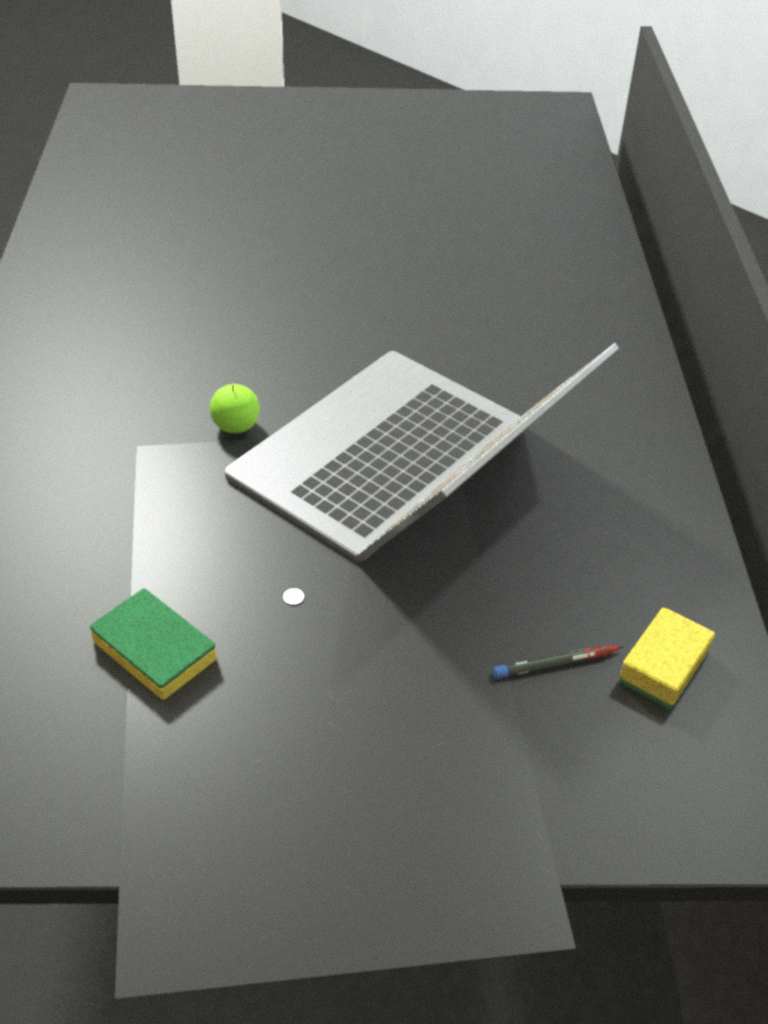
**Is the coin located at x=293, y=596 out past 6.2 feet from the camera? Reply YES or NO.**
NO.

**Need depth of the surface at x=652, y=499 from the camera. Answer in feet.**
4.5 feet.

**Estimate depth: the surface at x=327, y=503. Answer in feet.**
4.3 feet.

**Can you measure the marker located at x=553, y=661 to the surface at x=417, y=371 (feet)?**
1.6 feet.

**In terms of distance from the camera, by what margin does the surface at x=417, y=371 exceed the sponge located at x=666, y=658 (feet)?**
1.1 feet.

